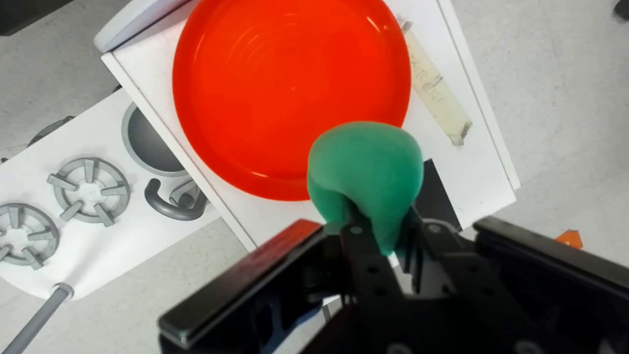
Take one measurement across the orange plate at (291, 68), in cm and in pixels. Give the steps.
Real size ≈ 18.0 cm
Edges: (174, 100), (408, 100)
Apparent size = 408 − 174 = 234 px
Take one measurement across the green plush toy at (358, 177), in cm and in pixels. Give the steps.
Real size ≈ 5.1 cm
Edges: (309, 156), (412, 200)
Apparent size = √((412 − 309)² + (200 − 156)²) = 112 px
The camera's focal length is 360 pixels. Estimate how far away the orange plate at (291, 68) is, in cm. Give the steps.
Distance = focal length × real size ÷ apparent size = 360 × 18.0 ÷ 234 = 27.7 cm
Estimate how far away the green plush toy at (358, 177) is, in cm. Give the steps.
Distance = focal length × real size ÷ apparent size = 360 × 5.1 ÷ 112 = 16.4 cm
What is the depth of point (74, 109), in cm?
105.2
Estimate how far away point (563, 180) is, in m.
1.286
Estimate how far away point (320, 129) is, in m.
0.306
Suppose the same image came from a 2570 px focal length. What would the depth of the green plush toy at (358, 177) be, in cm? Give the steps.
Distance = focal length × real size ÷ apparent size = 2570 × 5.1 ÷ 112 = 117.0 cm
